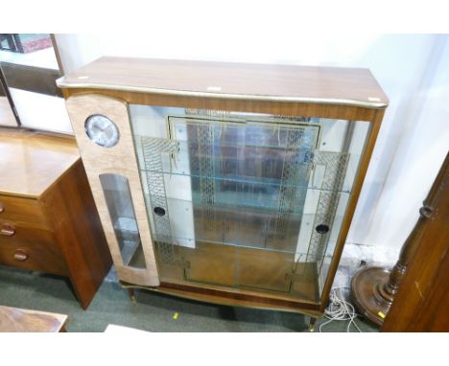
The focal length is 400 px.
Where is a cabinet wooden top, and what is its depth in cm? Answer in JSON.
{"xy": [232, 80], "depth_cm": 127.1}
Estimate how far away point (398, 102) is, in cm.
153.6
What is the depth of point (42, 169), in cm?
158.3
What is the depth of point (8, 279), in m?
2.00
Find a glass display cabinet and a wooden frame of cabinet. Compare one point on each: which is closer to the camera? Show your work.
Glass display cabinet: pixel (224, 172), depth ≈ 154.8 cm
Wooden frame of cabinet: pixel (213, 95), depth ≈ 118.2 cm
Depths: 118.2 < 154.8
Answer: wooden frame of cabinet
